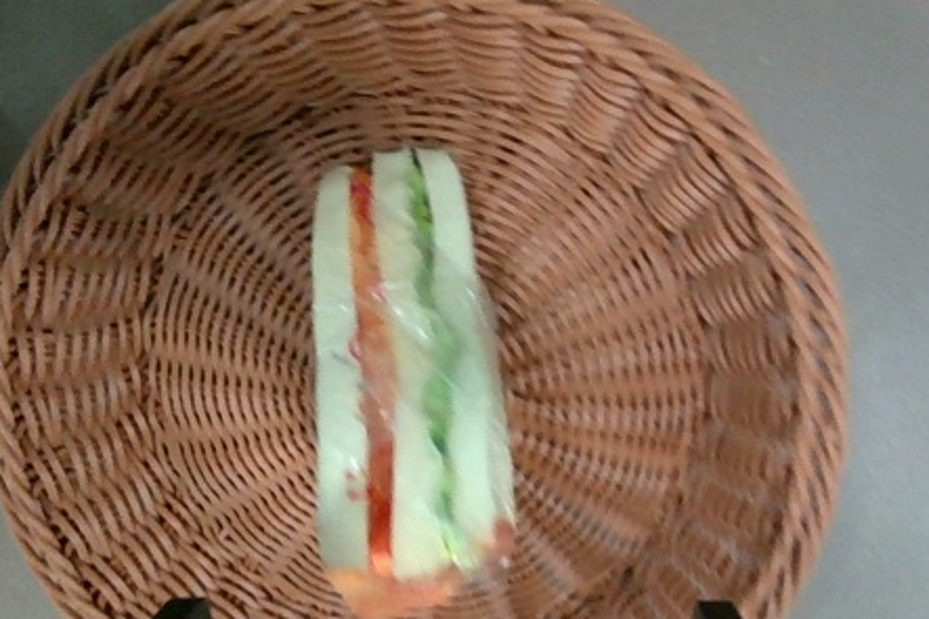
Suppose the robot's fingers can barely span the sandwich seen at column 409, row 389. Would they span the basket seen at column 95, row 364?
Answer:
No
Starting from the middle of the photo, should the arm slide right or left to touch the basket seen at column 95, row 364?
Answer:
Left
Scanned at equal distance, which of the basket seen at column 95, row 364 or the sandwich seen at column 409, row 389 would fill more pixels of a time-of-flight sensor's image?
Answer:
The basket
